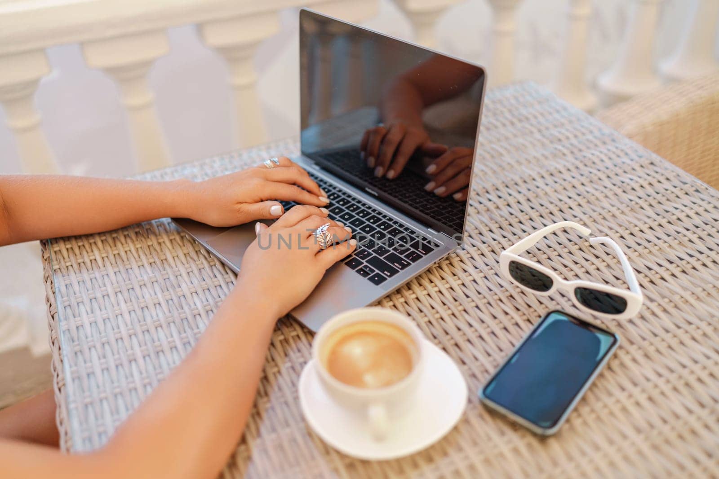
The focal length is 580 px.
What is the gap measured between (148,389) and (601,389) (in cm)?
43

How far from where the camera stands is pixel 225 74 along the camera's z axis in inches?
60.0

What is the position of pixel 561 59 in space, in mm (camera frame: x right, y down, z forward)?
(547, -487, 1567)

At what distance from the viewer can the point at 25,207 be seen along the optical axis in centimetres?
71

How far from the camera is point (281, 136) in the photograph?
5.50 ft

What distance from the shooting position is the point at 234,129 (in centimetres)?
133

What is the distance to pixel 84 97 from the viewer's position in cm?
136

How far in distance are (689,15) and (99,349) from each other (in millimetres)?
1659

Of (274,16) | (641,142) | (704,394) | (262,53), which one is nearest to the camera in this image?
(704,394)

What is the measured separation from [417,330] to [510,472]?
138mm

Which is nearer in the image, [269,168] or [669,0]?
[269,168]

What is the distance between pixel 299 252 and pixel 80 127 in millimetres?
988

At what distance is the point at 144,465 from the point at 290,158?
0.55 meters

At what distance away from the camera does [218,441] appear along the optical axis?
483mm

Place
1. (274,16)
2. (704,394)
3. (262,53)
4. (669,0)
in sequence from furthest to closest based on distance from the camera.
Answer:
(669,0), (262,53), (274,16), (704,394)

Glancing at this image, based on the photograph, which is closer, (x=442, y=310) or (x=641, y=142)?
(x=442, y=310)

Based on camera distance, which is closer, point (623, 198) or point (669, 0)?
point (623, 198)

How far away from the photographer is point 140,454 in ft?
1.53

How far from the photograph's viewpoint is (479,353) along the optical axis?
22.8 inches

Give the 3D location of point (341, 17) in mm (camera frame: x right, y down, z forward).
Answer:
(-38, -465, 1216)

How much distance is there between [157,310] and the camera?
0.64 m

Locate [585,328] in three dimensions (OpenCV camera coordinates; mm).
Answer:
(228, 90, 584)

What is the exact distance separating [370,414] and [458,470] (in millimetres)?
93
